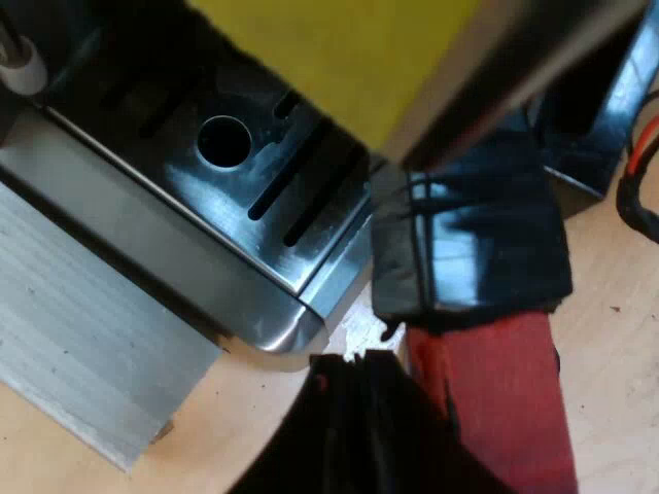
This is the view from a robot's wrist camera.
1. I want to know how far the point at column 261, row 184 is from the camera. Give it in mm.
Around 220 millimetres.
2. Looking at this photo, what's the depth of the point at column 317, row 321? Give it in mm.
Somewhere near 221 millimetres.
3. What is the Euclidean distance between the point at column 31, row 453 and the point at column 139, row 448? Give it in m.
It comes to 0.066 metres.
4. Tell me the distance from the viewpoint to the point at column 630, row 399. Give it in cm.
It's roughly 30.9 centimetres from the lens.
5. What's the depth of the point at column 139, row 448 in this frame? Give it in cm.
Somewhere near 20.2 centimetres.
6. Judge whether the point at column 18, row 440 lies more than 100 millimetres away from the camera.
Yep.
